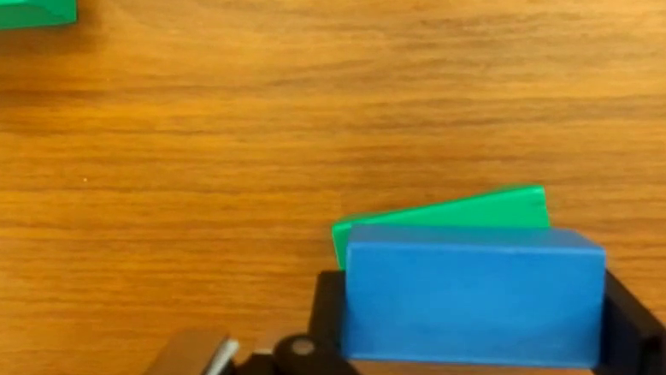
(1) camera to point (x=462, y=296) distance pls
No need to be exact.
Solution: 15 cm
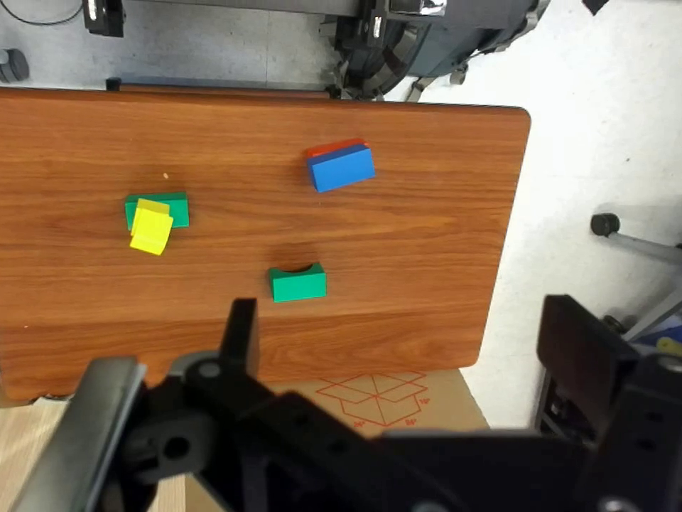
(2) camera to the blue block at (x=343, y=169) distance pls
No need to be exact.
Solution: 55 cm
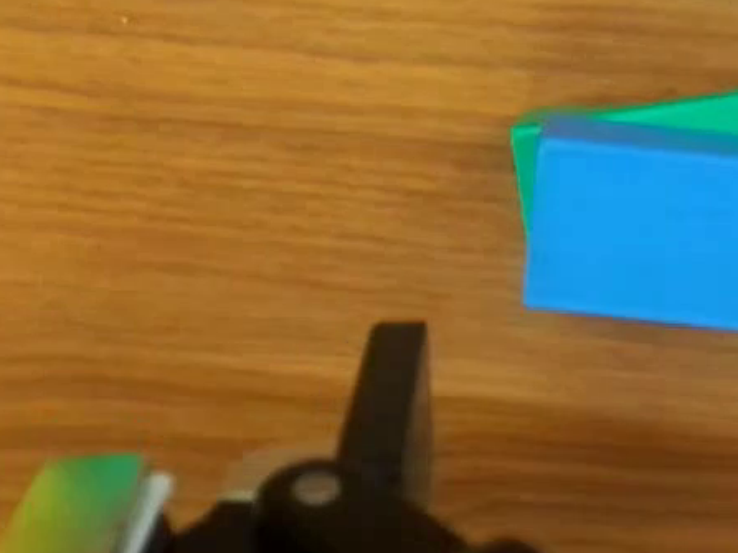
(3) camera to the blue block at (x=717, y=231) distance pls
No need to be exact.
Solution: 20 cm
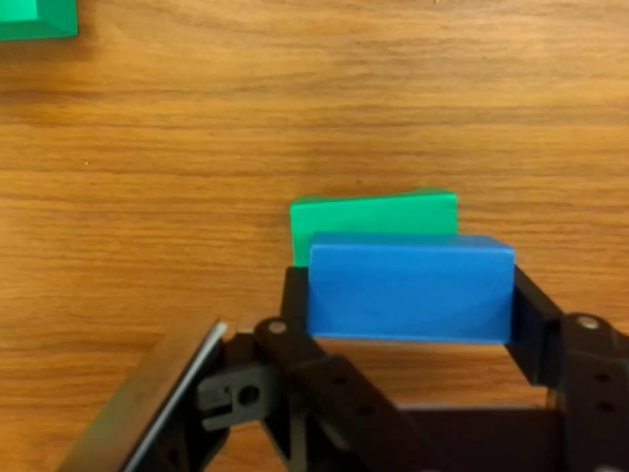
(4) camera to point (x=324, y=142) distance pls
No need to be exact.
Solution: 21 cm
